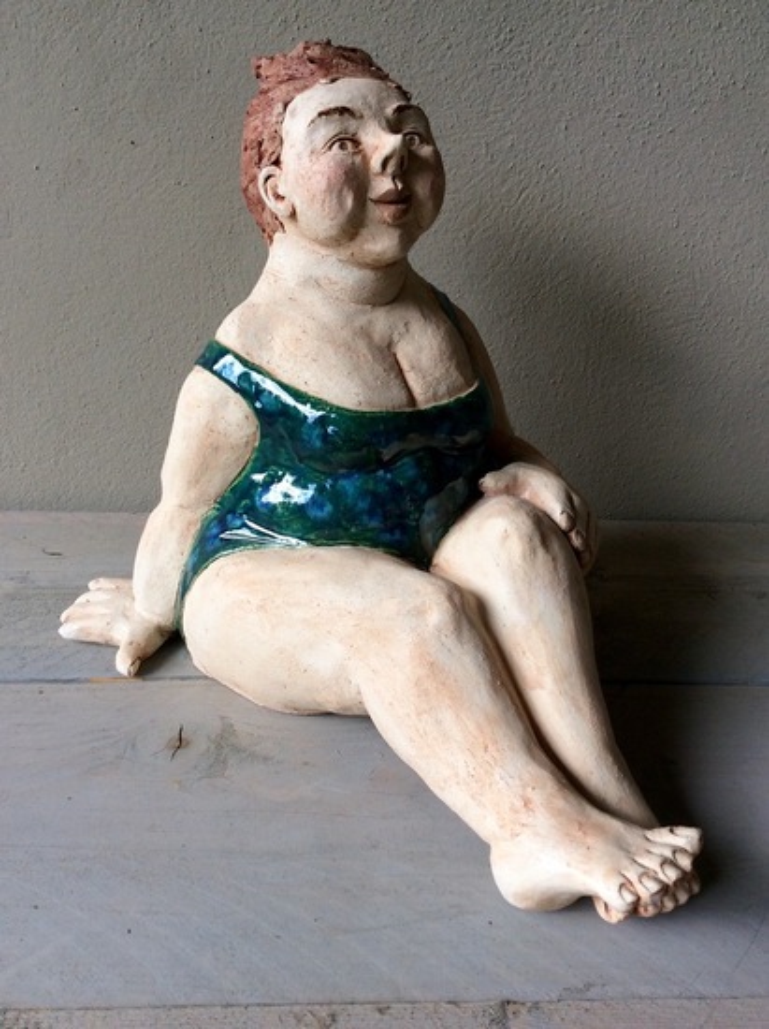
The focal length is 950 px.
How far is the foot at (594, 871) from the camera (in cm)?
39.7
